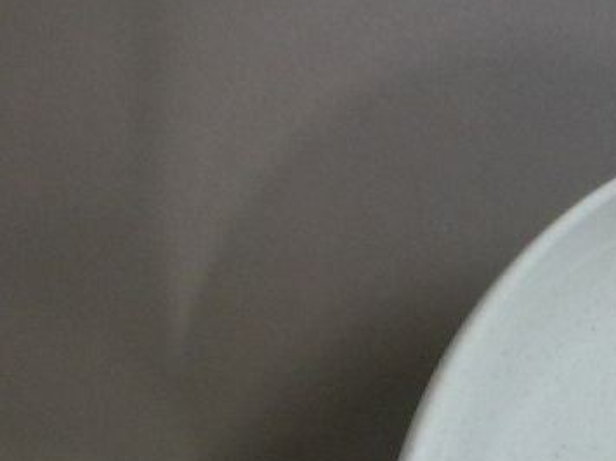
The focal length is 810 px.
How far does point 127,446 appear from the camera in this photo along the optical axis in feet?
0.61

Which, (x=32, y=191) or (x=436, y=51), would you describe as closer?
(x=32, y=191)

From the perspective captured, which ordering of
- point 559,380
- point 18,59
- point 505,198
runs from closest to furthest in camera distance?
point 18,59 < point 559,380 < point 505,198

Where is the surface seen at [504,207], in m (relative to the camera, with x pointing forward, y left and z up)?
(0.218, -0.053, 0.006)

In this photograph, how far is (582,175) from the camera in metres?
0.23

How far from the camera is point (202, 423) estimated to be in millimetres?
191

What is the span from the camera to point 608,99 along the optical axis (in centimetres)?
22.9

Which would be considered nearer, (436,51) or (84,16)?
(84,16)

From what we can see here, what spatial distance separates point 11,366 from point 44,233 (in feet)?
0.10

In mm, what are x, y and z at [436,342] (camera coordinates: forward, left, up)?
(211, -34, -29)

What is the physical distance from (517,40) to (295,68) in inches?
2.56

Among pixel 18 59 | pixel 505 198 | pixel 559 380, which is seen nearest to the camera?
pixel 18 59

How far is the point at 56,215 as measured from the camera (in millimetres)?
180

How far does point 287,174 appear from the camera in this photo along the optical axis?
197mm

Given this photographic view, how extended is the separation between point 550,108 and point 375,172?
0.06m

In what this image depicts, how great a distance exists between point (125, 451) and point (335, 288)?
0.06 m

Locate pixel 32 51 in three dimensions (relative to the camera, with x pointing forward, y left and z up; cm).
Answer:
(17.8, 6.1, 4.0)

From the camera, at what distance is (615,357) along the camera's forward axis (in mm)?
203

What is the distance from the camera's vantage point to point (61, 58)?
0.590 ft

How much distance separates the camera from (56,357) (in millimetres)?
180

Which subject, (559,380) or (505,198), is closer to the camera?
(559,380)

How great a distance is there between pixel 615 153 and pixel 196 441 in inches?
5.52

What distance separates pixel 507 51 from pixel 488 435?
0.334ft
